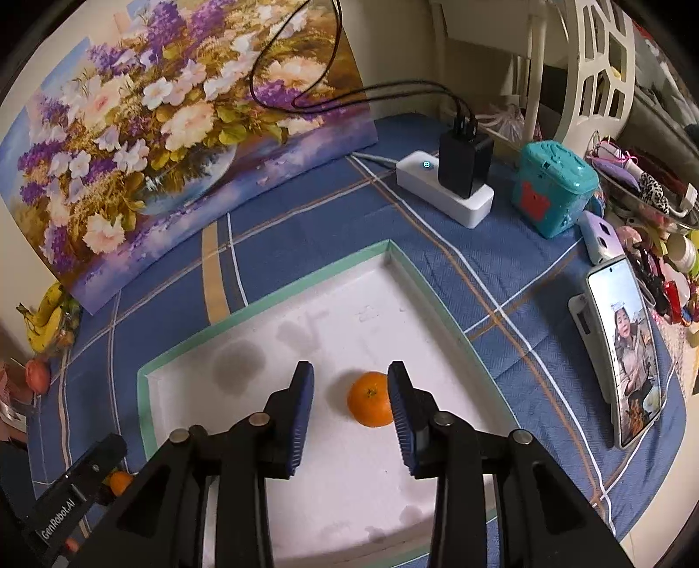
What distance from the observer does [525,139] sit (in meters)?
0.301

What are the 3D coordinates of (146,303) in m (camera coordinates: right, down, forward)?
(-0.277, 0.004, 0.292)

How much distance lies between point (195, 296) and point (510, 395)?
32.8 centimetres

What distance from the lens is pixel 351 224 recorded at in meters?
0.284

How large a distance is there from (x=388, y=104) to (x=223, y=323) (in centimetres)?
46.0

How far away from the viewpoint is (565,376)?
165 millimetres

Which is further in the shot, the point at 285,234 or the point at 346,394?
the point at 285,234

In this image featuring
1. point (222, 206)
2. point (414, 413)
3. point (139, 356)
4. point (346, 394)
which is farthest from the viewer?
point (222, 206)

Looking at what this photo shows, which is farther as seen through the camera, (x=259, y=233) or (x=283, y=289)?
(x=259, y=233)

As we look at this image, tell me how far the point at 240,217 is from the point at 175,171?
0.118 metres

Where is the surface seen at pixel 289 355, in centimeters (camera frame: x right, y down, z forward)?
(-5.0, 4.7, 22.2)

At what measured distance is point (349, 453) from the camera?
0.575 feet

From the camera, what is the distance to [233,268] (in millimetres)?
279

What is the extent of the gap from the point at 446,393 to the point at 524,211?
0.220 meters

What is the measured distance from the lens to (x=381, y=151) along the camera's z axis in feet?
1.151

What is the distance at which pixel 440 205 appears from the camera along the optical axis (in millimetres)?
269

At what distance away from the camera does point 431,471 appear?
0.207 feet

